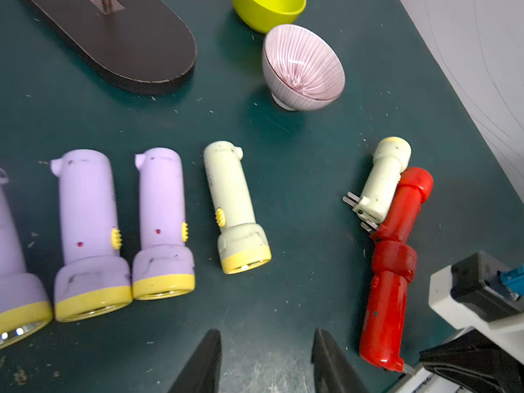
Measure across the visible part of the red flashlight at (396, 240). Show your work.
Physical size ≈ 23.4 cm
Edge pixels: (376, 365), (408, 167)
Size in pixels = sqrt((408 - 376)^2 + (365 - 167)^2) = 201 px
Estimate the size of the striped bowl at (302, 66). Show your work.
Physical size ≈ 11.6 cm
Edge pixels: (284, 24), (318, 109)
Size in pixels = sqrt((318 - 284)^2 + (109 - 24)^2) = 92 px
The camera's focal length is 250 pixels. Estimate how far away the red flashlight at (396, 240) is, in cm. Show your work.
Depth = focal length * physical size / size in pixels = 250 * 23.4 / 201 = 29.1 cm
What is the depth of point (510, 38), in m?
0.52
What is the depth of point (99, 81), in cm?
25.9
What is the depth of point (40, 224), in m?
0.20
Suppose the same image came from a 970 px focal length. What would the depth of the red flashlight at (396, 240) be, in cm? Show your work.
Depth = focal length * physical size / size in pixels = 970 * 23.4 / 201 = 112.9 cm
